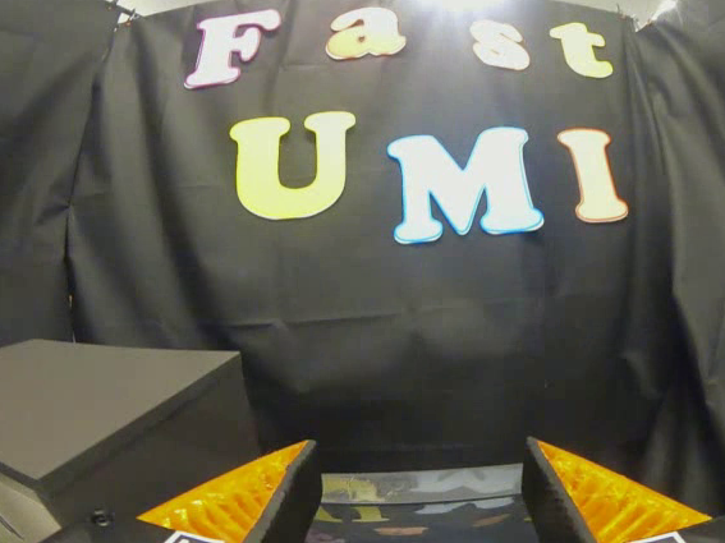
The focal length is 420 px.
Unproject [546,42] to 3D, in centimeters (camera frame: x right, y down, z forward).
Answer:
(51.8, -81.3, 100.4)

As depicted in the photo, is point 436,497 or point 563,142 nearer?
point 436,497

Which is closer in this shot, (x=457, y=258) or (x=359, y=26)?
(x=457, y=258)

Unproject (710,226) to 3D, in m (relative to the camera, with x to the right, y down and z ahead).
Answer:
(0.816, -0.135, 0.741)

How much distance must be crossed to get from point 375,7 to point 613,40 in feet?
2.572

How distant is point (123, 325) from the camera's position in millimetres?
971

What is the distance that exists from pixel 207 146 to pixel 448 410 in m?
0.981

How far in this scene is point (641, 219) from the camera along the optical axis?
0.926 meters

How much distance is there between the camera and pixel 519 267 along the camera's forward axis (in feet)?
3.052

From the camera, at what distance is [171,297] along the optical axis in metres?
0.996

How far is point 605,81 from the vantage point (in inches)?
38.46

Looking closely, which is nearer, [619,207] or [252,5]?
[619,207]

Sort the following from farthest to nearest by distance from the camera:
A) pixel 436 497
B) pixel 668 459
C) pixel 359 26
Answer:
1. pixel 359 26
2. pixel 668 459
3. pixel 436 497

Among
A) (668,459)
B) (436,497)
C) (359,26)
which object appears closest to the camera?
(436,497)

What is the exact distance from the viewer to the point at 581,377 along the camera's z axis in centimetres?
91.8

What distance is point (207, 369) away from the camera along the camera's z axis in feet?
1.210

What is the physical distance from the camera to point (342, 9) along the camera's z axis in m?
1.053

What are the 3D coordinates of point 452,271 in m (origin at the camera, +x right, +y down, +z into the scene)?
(0.203, -0.001, 0.942)

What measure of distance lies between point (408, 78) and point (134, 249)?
872mm

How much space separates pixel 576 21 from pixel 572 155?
0.638 m

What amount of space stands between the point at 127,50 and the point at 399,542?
151.5 centimetres

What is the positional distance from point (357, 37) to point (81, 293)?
3.593 ft

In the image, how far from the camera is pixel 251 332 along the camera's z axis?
98.5 cm
